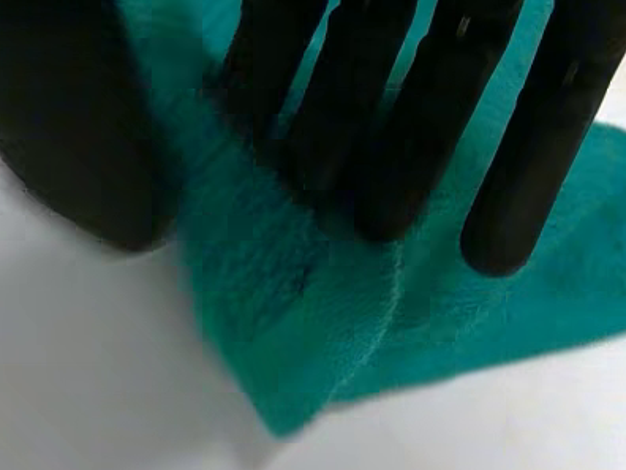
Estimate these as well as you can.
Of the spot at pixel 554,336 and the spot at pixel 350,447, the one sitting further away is the spot at pixel 554,336.
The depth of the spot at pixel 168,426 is 0.14m.
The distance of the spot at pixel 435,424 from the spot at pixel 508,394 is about 0.03m.
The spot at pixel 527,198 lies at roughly 0.12m from the camera.
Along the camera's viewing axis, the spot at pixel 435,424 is 0.18m out.
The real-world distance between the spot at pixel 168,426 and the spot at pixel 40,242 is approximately 0.05m.
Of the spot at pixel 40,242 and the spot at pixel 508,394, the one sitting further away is the spot at pixel 508,394.
